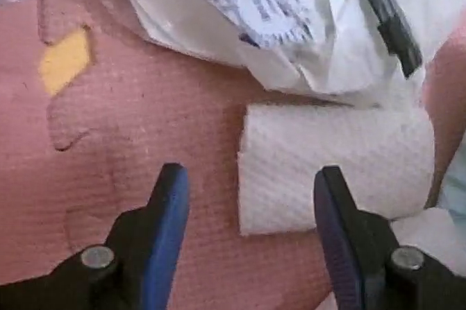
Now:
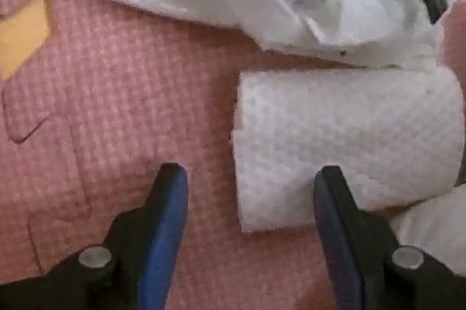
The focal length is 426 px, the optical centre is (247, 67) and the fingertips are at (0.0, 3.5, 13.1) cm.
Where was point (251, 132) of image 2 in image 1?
[252, 155]
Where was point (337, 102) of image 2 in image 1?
[325, 134]
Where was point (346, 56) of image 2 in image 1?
[335, 97]
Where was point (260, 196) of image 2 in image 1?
[257, 207]
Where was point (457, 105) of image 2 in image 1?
[428, 140]
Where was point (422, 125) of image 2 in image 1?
[396, 155]
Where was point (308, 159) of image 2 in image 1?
[297, 180]
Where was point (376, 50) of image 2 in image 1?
[359, 95]
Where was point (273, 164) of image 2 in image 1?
[268, 181]
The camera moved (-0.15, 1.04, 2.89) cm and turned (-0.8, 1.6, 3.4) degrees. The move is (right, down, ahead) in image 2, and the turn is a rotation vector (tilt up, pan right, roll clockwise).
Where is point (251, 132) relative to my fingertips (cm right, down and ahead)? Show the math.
Match in image 1: (252, 155)
Lens distortion: small
Without the rotation = (252, 155) rotated by (0.8, -1.6, -3.4) degrees = (245, 149)
Parallax in y = 149 - 132 = 17 px
Pixels from centre = 149 - 67 = 82 px
Depth = (focal length · move down - pixels from centre · move ahead) / parallax = (426 · 1.04 - 82 · 2.89) / 17 = (443.04 - 236.98) / 17 = 206.06 / 17 = 12.1 cm
Right of the camera = (x - centre x) · depth / focal length = (251 - 247) · 12.1 / 426 = 0.1 cm
Down from the camera = (y - centre y) · depth / focal length = (132 - 67) · 12.1 / 426 = 1.8 cm
From the fingertips = (right, down, depth) - fingertips = (0.1, 1.8, 12.1) - (0.0, 3.5, 13.1) = (0.1, -1.7, -1.0) cm
If I closed now, would that point be between the fingertips? maybe
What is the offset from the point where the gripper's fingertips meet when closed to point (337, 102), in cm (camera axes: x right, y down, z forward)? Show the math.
Match in image 1: (325, 134)
Lens distortion: small
Without the rotation = (325, 134) rotated by (0.8, -1.6, -3.4) degrees = (316, 123)
Parallax in x = 316 - 337 = -21 px
Pixels from centre = 316 - 247 = 69 px
Depth = (focal length · move right - pixels from centre · move ahead) / parallax = (426 · (-0.15) - 69 · 2.89) / (-21) = (-63.9 - 199.41) / (-21) = -263.31 / (-21) = 12.5 cm
Right of the camera = (x - centre x) · depth / focal length = (337 - 247) · 12.5 / 426 = 2.6 cm
Down from the camera = (y - centre y) · depth / focal length = (102 - 67) · 12.5 / 426 = 1.0 cm
From the fingertips = (right, down, depth) - fingertips = (2.6, 1.0, 12.5) - (0.0, 3.5, 13.1) = (2.6, -2.5, -0.6) cm
If I closed now, would that point be between the fingertips? no
